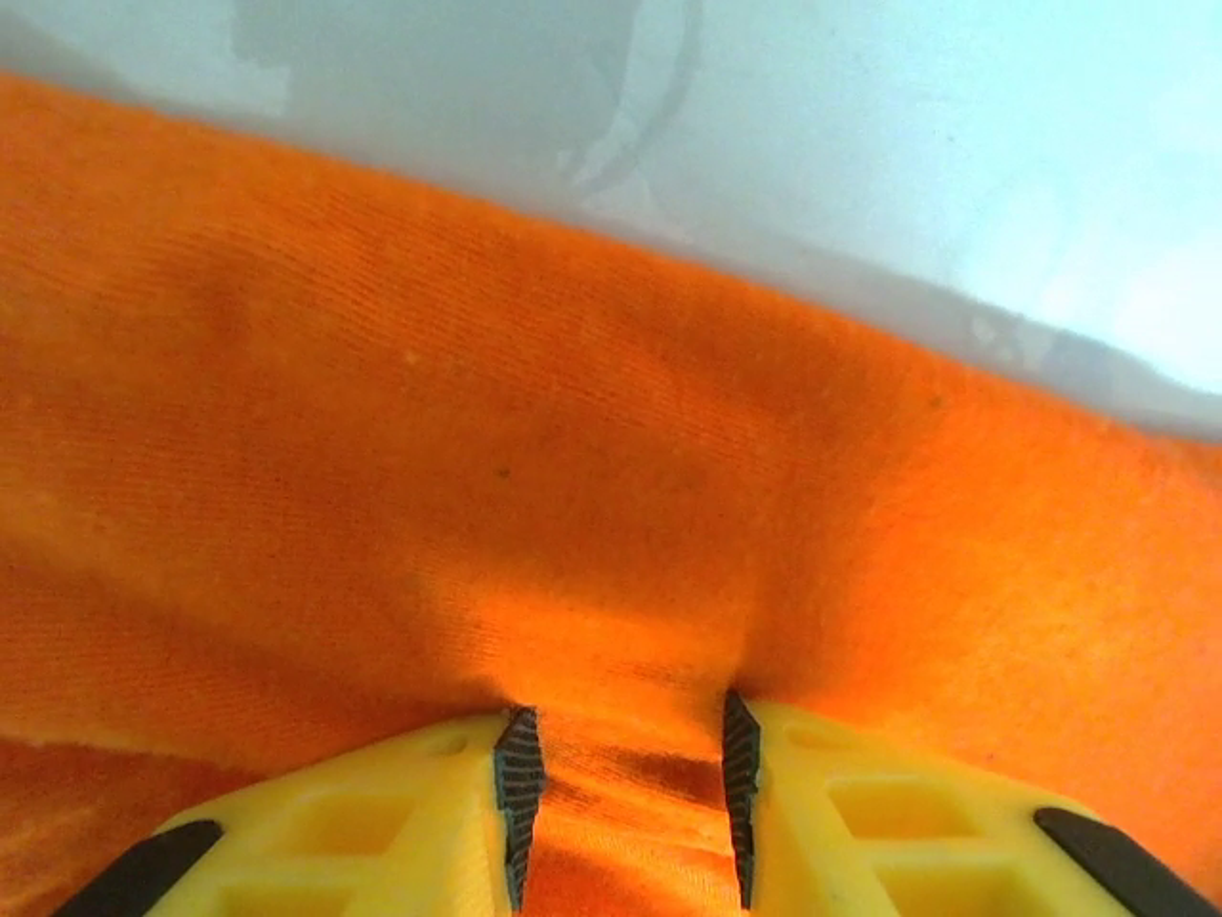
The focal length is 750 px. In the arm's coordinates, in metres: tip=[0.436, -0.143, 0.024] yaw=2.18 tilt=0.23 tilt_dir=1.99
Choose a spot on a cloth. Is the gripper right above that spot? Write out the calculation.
Cloth: pixel (375, 457)
Where the gripper would land: (623, 732)
Error right in the picture ≈ -0.024 m
Error up in the picture ≈ 0.041 m
Picture right, in the arm's axes = (cos(yaw), sin(yaw)) = (cos(2.18), sin(2.18)) = (-0.572, 0.820)
Picture up, in the arm's axes = (-sin(yaw), cos(yaw)) = (-0.820, -0.572)
Move = error right × picture right + error up × picture up = -0.024 × (-0.572, 0.820) + 0.041 × (-0.820, -0.572) = (-0.020, -0.043) m
New position = tip + move = (0.436, -0.143) + (-0.020, -0.043) = (0.416, -0.186) m
Length of the move = √((-0.020)² + (-0.043)²) = 0.047 m
Lined up (within 0.02 m)? 0.047 ≥ 0.02, so no
